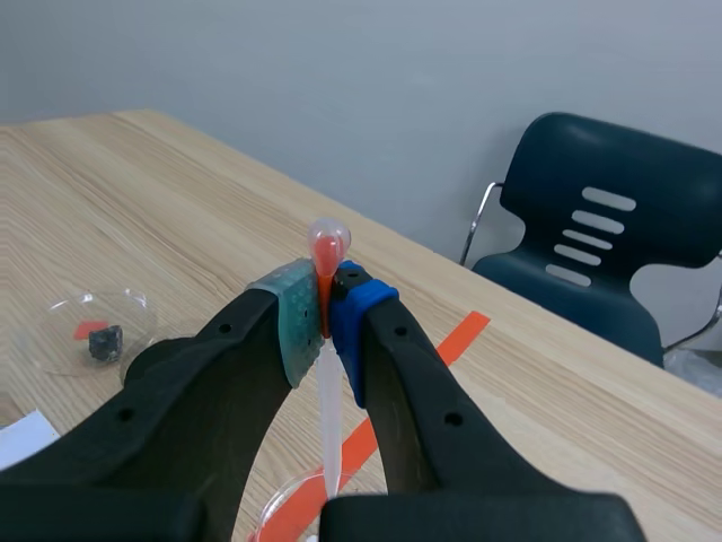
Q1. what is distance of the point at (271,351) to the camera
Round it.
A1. Looks like 10 centimeters.

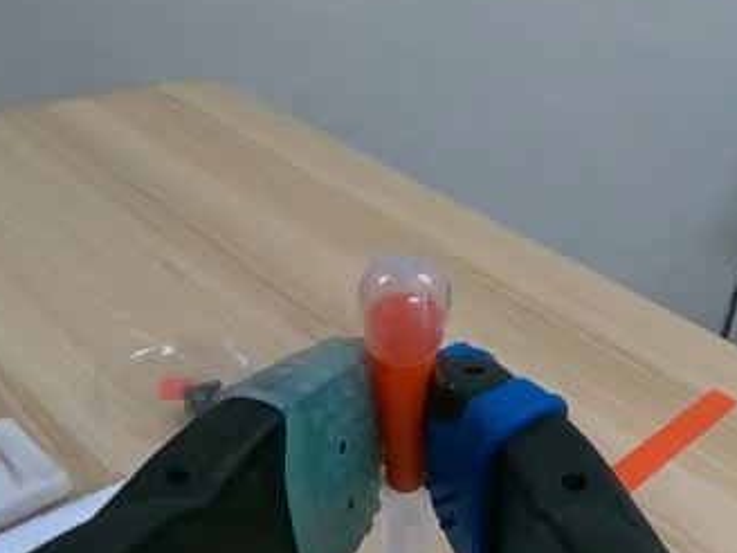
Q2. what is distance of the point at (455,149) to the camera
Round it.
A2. Looks like 123 centimeters.

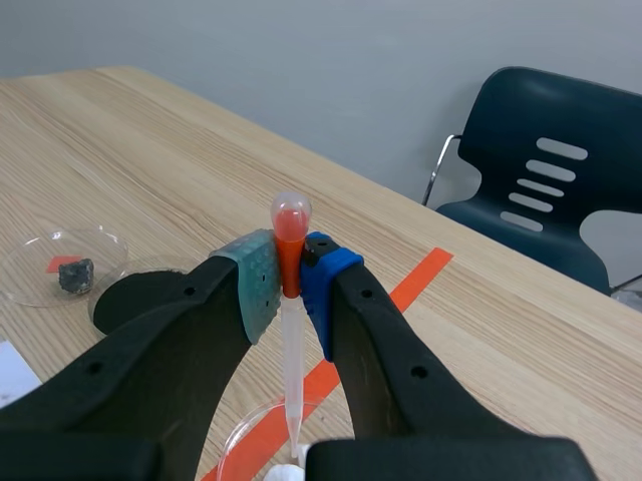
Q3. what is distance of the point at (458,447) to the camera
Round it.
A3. Looks like 4 centimeters.

